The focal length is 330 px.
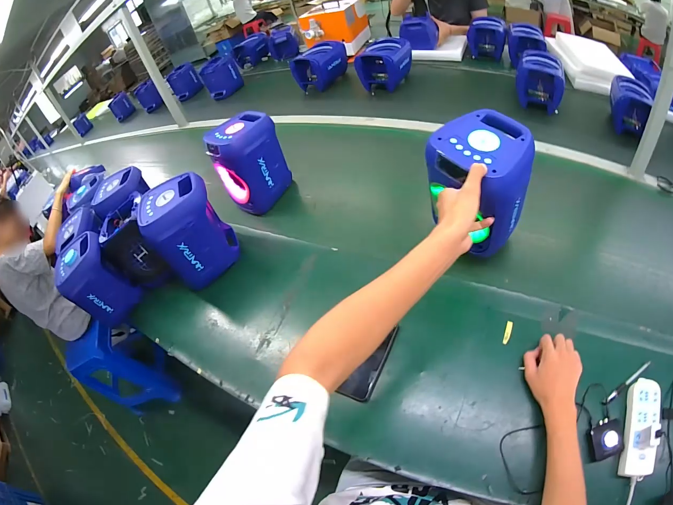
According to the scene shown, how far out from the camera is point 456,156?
1.551 ft

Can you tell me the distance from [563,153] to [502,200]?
542 mm

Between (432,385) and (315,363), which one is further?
(432,385)

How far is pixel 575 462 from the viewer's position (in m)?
0.312

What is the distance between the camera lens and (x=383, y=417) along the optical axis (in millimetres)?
515

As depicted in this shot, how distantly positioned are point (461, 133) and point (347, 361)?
0.407 metres

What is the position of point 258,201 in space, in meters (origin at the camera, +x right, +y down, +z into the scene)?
(-0.216, -0.141, 0.879)

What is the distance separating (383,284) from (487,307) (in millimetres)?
297

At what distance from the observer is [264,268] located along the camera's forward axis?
2.601 feet

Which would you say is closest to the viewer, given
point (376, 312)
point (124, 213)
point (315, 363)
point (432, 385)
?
point (315, 363)

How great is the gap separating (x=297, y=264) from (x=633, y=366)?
79.5cm

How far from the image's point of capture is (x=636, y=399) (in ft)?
1.147

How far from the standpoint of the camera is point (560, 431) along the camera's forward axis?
354 mm

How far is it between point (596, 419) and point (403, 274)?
448mm

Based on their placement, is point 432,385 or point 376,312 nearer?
point 376,312

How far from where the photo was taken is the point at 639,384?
0.365m

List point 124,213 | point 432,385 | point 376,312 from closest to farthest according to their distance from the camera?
point 376,312, point 432,385, point 124,213

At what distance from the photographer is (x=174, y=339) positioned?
74.6 centimetres

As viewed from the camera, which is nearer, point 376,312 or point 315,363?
point 315,363

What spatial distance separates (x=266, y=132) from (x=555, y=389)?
861 millimetres

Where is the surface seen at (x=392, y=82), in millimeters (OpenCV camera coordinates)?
(204, -675, 1151)

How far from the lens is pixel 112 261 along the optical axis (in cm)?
81.5

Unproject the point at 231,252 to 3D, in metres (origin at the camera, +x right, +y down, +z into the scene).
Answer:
(-0.268, -0.002, 0.808)
